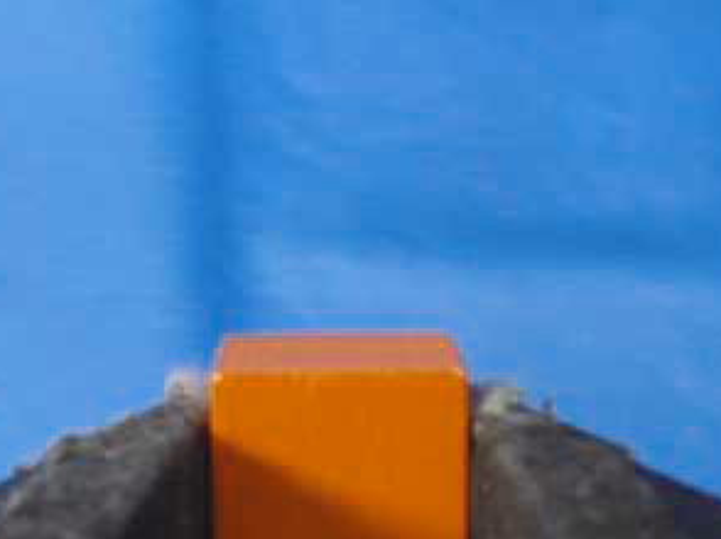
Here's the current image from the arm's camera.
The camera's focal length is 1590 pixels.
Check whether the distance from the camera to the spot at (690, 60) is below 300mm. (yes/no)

no

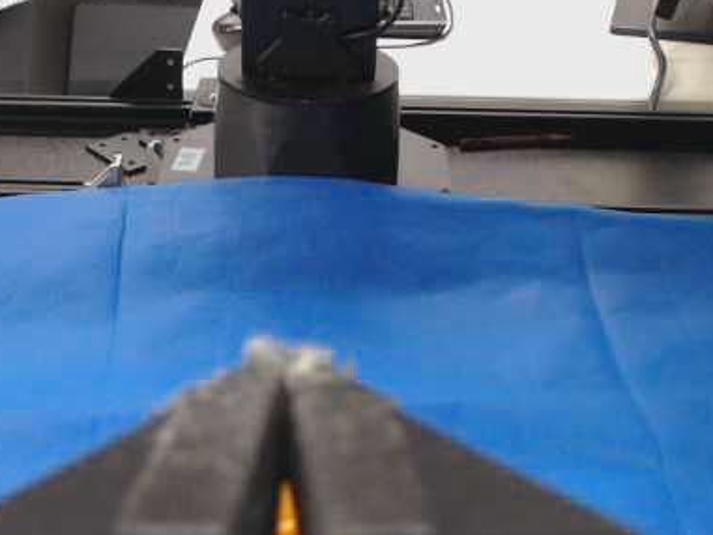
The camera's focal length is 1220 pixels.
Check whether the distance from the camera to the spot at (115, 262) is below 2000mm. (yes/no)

yes

